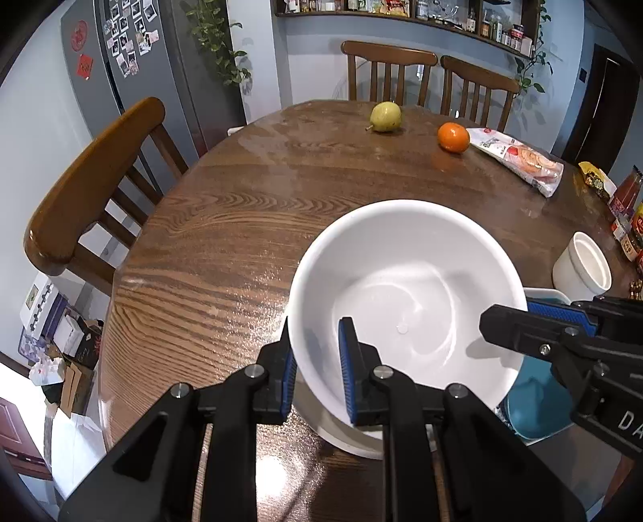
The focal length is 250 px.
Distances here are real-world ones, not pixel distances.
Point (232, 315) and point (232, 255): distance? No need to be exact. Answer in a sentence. The real-world distance between point (232, 315) and point (232, 255) is approximately 3 inches.
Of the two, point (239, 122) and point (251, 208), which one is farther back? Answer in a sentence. Looking at point (239, 122) and point (251, 208), the one further back is point (239, 122).
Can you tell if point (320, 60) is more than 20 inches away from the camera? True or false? True.
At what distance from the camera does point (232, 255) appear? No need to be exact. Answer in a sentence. The estimated depth of point (232, 255) from the camera is 10 inches.
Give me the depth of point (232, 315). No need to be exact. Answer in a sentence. The distance from the camera to point (232, 315) is 8 inches.
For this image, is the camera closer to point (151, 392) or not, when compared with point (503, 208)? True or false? True.
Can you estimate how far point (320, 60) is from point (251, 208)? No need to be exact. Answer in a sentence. A straight line from point (251, 208) to point (320, 60) would be 50 inches long.
